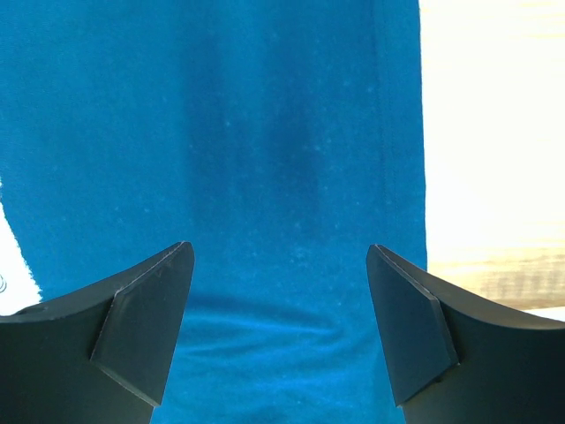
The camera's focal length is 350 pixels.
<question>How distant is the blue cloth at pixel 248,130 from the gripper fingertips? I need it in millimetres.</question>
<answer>Around 93 millimetres to the blue cloth at pixel 248,130.</answer>
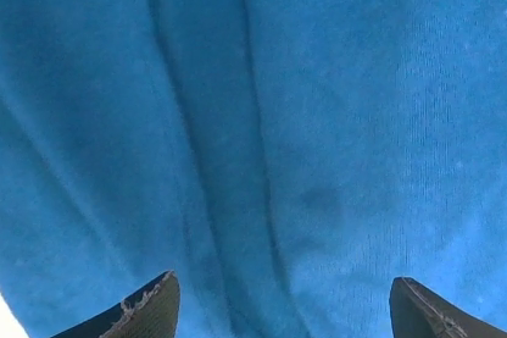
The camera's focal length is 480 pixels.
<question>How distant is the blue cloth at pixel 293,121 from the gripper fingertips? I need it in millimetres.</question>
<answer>Around 54 millimetres to the blue cloth at pixel 293,121.</answer>
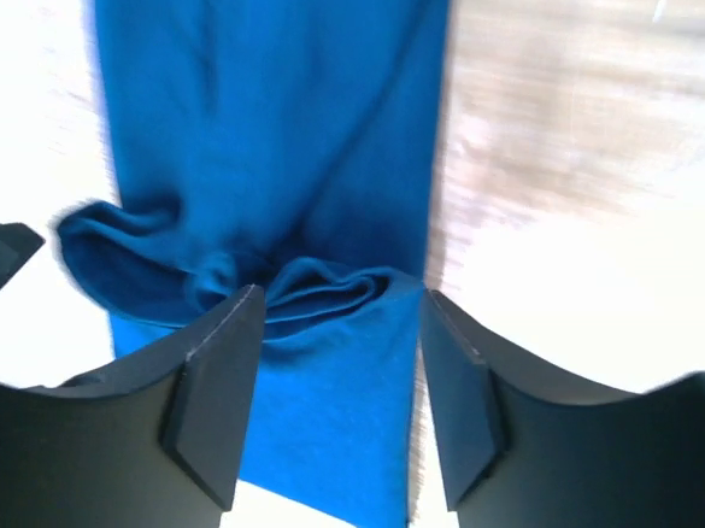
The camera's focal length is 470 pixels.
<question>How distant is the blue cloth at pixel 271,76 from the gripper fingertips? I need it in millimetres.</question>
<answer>Around 99 millimetres to the blue cloth at pixel 271,76.</answer>
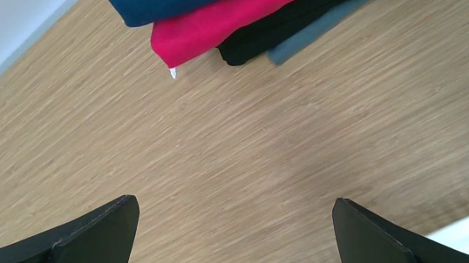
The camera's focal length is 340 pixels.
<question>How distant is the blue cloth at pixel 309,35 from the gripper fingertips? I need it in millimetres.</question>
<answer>Around 235 millimetres to the blue cloth at pixel 309,35.</answer>
